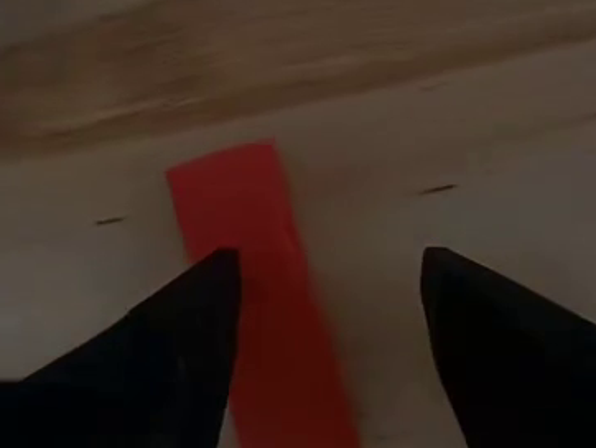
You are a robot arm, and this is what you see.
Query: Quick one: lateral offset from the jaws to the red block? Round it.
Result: Left 1 cm
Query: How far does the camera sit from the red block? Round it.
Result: 13 cm
